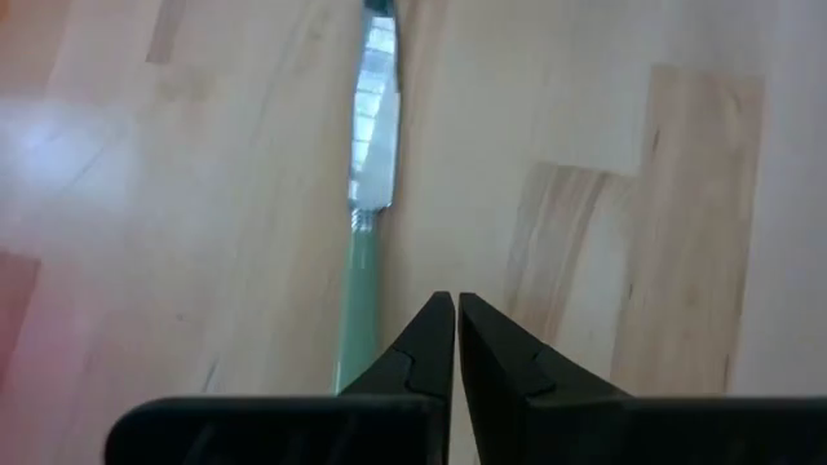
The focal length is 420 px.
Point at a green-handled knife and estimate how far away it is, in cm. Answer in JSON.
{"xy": [377, 98], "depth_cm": 17.7}
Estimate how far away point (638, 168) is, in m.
0.166
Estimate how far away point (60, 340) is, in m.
0.175
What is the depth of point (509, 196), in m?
0.168
